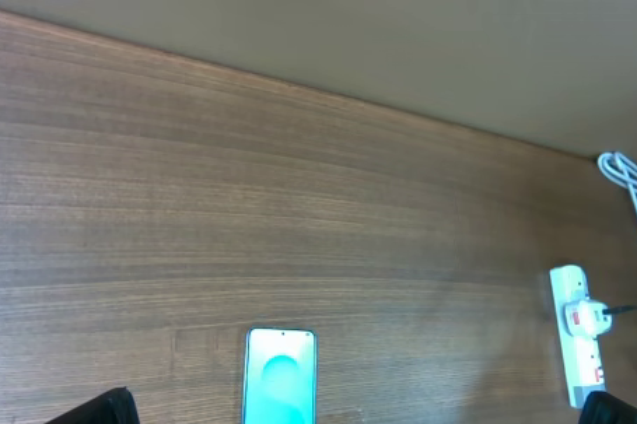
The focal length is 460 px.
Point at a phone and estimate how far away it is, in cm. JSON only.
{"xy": [282, 349], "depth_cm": 44.4}
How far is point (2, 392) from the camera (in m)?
0.34
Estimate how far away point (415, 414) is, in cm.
50.8
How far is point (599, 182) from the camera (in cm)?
82.8
